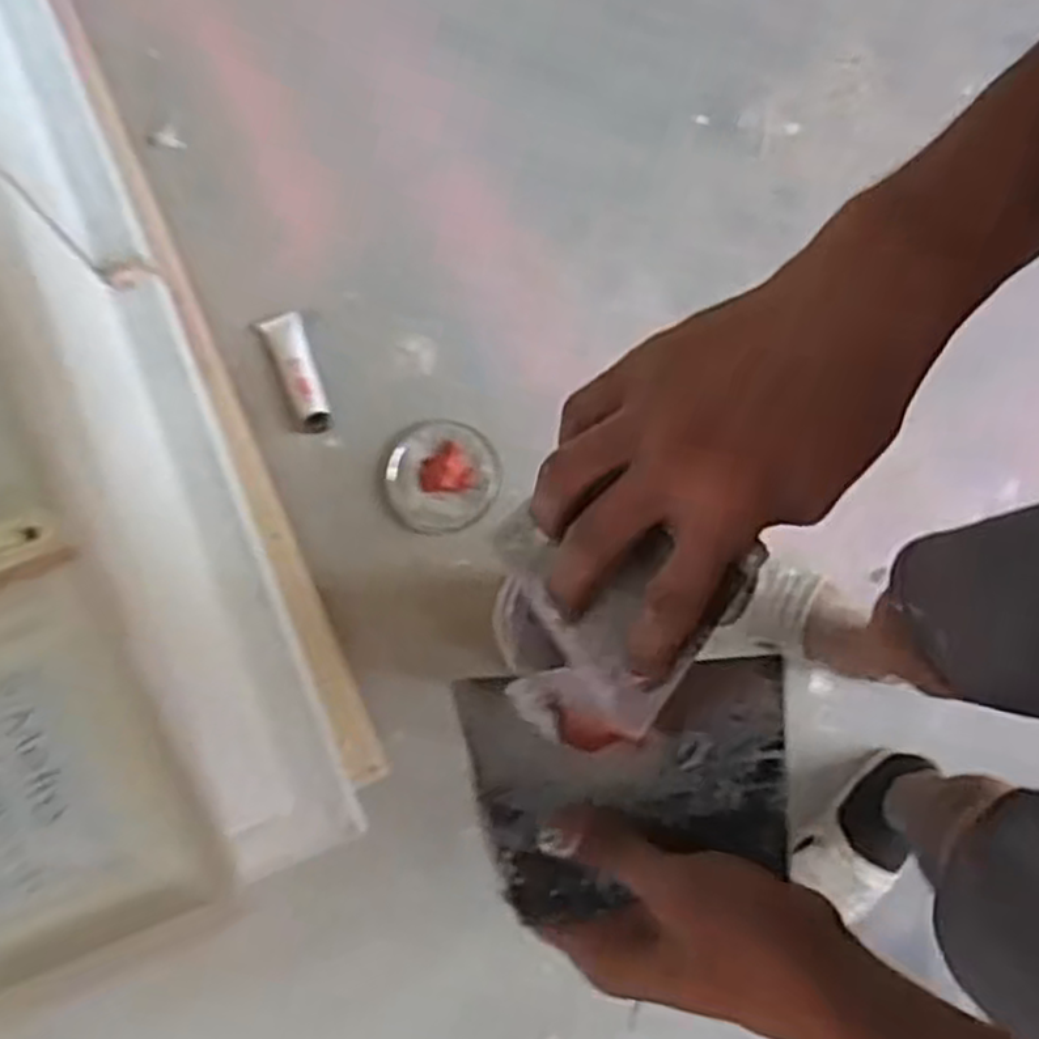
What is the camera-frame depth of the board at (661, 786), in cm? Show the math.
Edges: (473, 790), (787, 792)
True size across the line of sight: about 13.4 cm
Size in the image = sqrt((787 - 473)^2 + (792 - 790)^2) = 314 px
Focal length: about 1020 px
Depth = focal length * true size / size in the image = 1020 * 13.4 / 314 = 43.5 cm
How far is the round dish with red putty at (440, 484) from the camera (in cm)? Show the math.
Edges: (380, 477), (500, 477)
True size across the line of sight: about 16.2 cm
Size in the image = 500 - 380 = 120 px
Depth = focal length * true size / size in the image = 1020 * 16.2 / 120 = 137.7 cm
